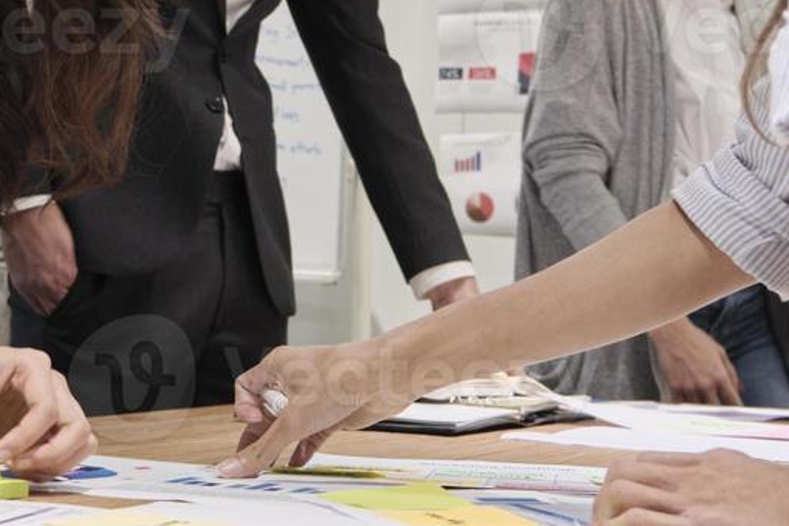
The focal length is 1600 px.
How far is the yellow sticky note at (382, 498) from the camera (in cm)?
100.0
